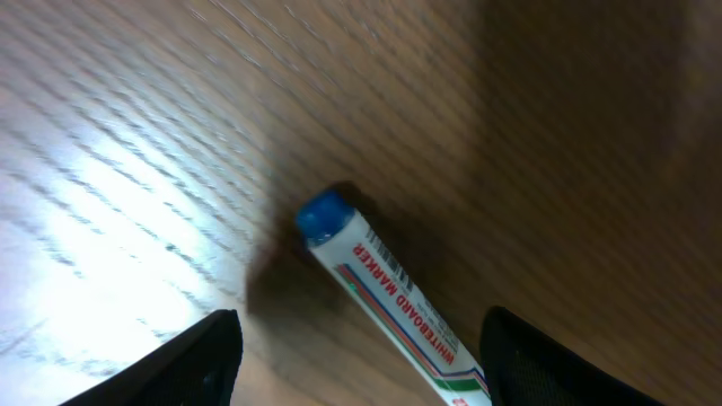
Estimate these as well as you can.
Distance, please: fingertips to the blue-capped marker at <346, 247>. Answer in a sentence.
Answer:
The blue-capped marker at <346, 247> is 2.5 cm away.
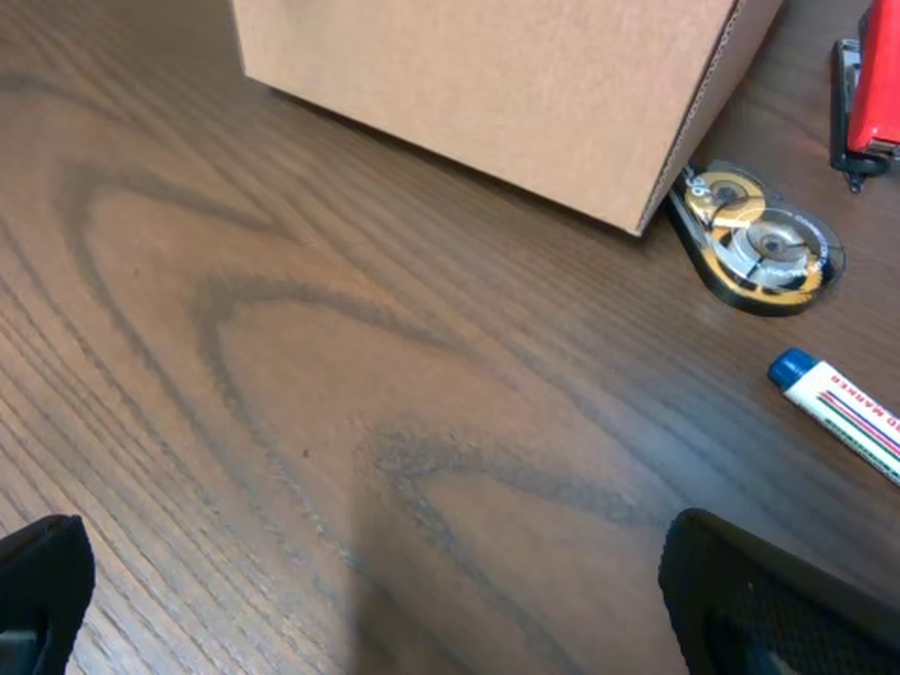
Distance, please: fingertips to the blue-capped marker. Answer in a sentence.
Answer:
The blue-capped marker is 17.8 cm away.
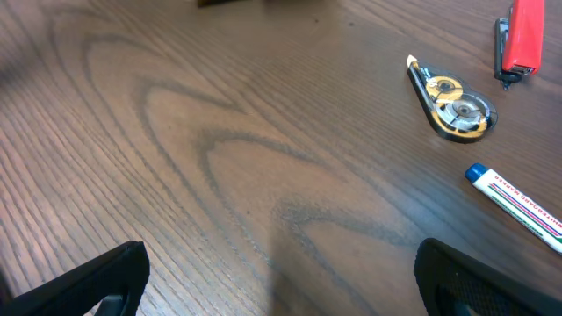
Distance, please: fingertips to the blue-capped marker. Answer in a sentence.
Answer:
The blue-capped marker is 17.9 cm away.
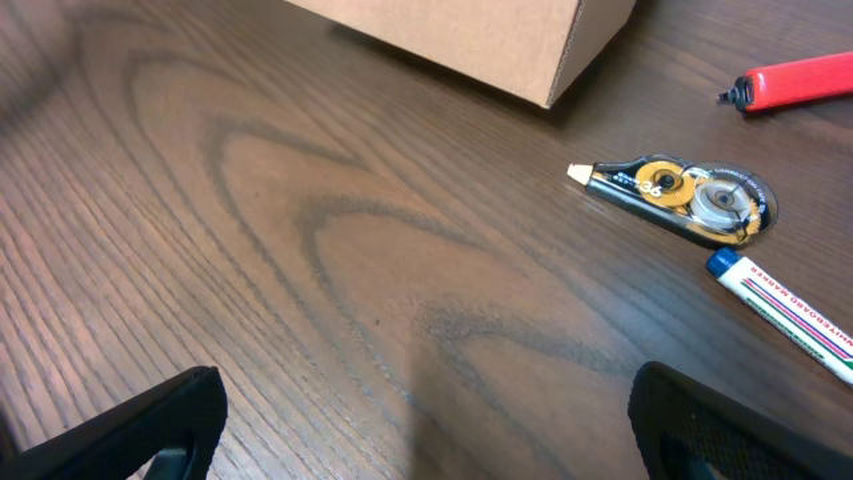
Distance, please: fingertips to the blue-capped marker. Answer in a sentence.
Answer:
The blue-capped marker is 18.0 cm away.
